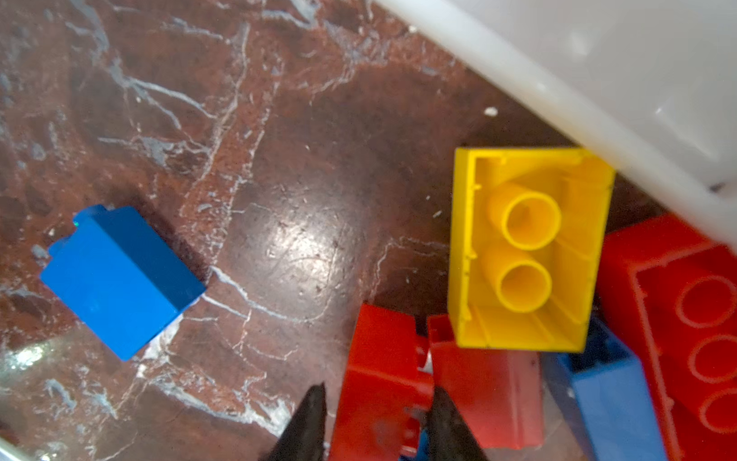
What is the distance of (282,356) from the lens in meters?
0.119

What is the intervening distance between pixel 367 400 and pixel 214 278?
70 millimetres

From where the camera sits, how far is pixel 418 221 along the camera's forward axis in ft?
0.323

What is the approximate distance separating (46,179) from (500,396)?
6.65 inches

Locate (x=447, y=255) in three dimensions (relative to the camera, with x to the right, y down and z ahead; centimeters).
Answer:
(2.6, 0.8, 10.1)

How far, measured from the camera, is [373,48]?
0.087 m

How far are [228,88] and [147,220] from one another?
0.054 meters

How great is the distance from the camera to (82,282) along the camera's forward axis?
10.2 cm

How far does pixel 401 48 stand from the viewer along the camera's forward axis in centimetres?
8.6

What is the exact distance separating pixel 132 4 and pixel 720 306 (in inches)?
6.95

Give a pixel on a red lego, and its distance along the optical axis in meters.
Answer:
[377,355], 0.085 meters

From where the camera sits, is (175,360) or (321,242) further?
(175,360)

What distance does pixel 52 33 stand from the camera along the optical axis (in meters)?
0.096

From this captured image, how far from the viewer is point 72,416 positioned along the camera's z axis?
142 mm

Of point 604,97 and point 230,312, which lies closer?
point 604,97

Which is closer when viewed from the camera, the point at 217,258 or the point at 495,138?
the point at 495,138

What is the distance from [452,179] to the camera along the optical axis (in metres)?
0.094

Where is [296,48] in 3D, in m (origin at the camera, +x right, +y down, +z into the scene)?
(-0.021, -0.050, 0.089)
